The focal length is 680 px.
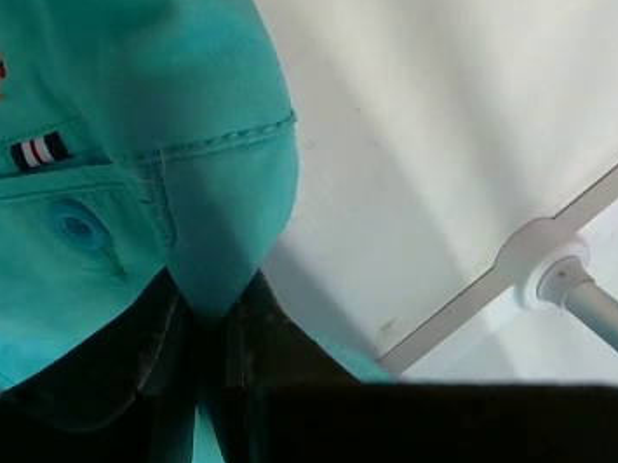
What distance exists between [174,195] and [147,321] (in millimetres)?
31

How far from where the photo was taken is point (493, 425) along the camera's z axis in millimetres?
35

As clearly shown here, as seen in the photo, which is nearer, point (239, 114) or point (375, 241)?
point (239, 114)

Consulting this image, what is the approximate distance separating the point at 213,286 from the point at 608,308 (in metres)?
0.38

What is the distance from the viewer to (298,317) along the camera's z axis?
1.318ft

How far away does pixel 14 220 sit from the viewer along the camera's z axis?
0.690 ft

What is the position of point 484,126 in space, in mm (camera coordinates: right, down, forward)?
(98, -60, 391)

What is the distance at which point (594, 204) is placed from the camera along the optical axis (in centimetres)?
47.2

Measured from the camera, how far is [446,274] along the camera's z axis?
0.45 m

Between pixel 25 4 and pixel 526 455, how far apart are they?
181 millimetres

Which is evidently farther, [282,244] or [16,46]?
[282,244]

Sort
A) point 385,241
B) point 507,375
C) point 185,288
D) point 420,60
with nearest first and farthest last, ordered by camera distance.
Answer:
point 185,288 < point 420,60 < point 385,241 < point 507,375

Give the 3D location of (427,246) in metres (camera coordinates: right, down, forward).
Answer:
(0.071, 0.008, 0.424)

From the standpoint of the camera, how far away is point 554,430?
3.5 cm

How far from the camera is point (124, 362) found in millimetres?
85

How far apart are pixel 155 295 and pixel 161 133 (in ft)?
0.11

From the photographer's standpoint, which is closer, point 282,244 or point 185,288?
point 185,288

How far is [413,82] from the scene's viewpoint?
0.34 meters

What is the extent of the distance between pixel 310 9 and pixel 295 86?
0.116ft

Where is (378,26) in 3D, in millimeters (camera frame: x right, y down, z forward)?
(32, -95, 314)

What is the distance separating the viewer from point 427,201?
0.40 m

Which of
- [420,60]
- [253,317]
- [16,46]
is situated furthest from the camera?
[420,60]

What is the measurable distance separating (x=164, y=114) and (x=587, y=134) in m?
0.38
